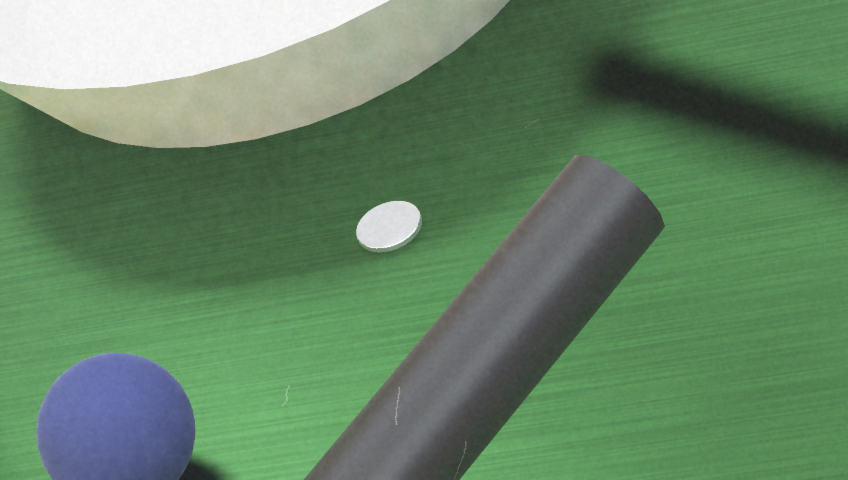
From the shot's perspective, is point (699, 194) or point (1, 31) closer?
point (699, 194)

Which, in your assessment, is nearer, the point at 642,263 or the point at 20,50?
the point at 642,263

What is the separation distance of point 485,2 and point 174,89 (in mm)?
99

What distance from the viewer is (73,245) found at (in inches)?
24.87

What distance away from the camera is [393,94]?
638 mm

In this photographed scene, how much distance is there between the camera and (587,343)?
53.7 cm

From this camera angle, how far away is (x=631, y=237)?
15.27 inches

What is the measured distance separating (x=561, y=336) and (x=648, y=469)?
126mm

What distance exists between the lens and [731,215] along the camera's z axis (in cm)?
55.5

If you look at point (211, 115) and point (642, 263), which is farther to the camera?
point (211, 115)

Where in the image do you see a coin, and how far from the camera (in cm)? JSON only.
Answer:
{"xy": [389, 226], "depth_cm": 59.1}

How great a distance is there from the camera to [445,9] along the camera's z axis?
0.619 meters

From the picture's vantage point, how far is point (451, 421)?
374mm

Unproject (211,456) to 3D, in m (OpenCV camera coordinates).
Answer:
(-0.055, 0.056, 0.548)

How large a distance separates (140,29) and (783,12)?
0.710 feet

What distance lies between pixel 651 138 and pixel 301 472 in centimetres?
13.8

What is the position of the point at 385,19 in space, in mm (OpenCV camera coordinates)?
(-11, -63, 602)

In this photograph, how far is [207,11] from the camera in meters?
0.695
